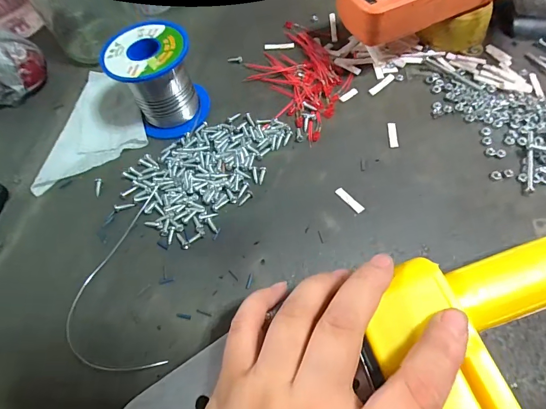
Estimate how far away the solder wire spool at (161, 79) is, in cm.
27.7
